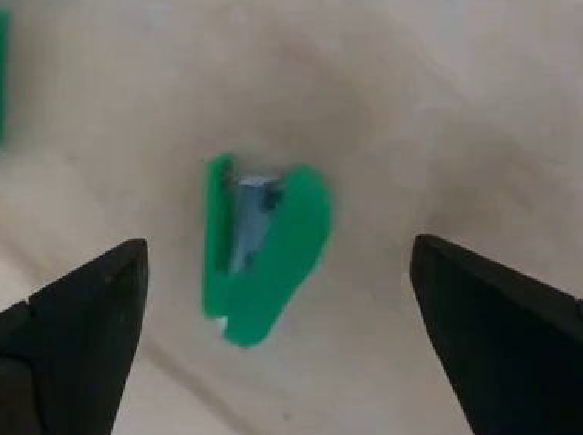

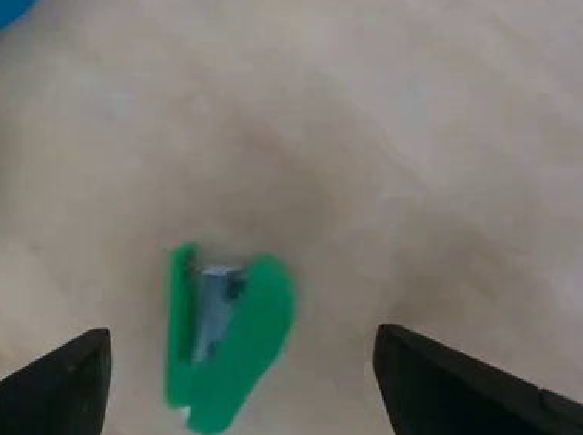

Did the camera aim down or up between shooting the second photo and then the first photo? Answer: down
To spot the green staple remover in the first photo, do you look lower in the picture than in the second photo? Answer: no
